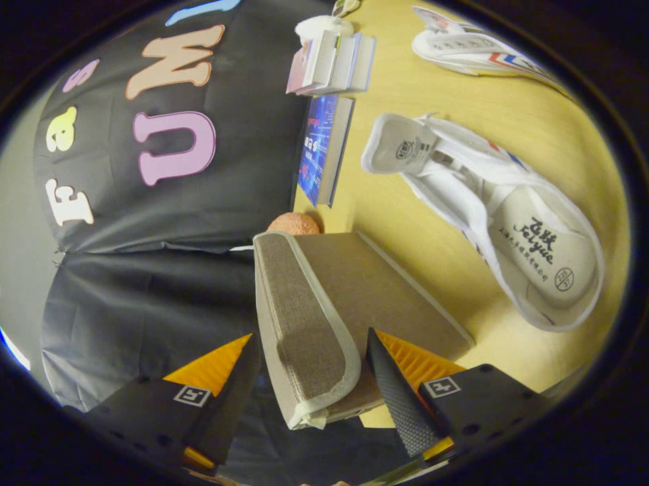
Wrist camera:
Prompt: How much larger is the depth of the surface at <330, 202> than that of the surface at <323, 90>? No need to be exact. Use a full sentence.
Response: In this image, the surface at <330, 202> is behind the surface at <323, 90> by roughly 156 mm.

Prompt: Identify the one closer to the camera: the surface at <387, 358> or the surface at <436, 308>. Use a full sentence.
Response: Measured from the camera, the closer of the surface at <387, 358> and the surface at <436, 308> is the surface at <387, 358>.

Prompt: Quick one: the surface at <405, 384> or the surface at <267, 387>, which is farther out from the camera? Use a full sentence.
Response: Measured from the camera, the farther of the surface at <267, 387> and the surface at <405, 384> is the surface at <267, 387>.

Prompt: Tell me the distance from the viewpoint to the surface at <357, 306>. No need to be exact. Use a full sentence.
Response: The range from the camera to the surface at <357, 306> is 193 mm.

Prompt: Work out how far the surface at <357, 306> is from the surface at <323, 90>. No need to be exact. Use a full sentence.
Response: A straight line from the surface at <357, 306> to the surface at <323, 90> would be 432 mm long.

